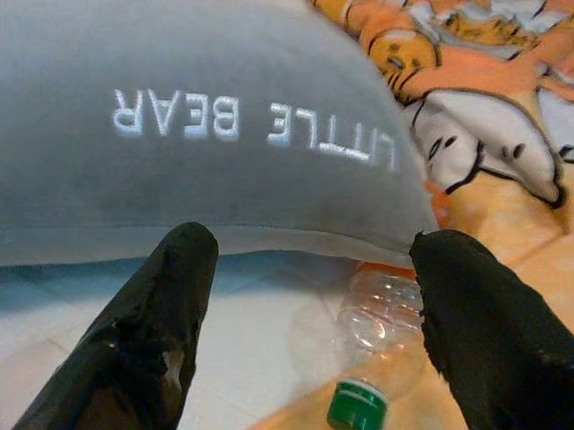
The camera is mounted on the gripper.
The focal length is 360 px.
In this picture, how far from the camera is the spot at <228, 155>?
18.6 centimetres
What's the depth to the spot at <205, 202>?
19.7 centimetres
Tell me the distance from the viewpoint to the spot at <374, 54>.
44.3 centimetres
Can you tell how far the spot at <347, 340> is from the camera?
24.5 centimetres
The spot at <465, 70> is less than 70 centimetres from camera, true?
yes
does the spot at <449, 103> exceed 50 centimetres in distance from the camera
no
